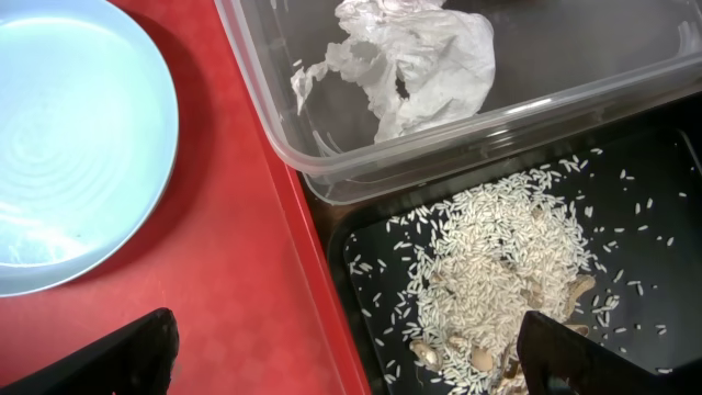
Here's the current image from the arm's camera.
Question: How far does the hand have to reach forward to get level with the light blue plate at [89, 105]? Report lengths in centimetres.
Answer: Approximately 15.4 cm.

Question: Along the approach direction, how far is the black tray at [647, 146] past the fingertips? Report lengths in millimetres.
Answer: Approximately 159 mm.

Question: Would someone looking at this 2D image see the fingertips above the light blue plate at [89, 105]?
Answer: No.

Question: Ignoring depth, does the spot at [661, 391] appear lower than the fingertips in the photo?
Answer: Yes.

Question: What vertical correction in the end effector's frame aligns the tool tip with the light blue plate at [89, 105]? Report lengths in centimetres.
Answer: Up: 3.0 cm.

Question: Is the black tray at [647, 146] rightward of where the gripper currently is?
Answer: Yes.

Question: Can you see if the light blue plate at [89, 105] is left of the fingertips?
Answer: Yes.

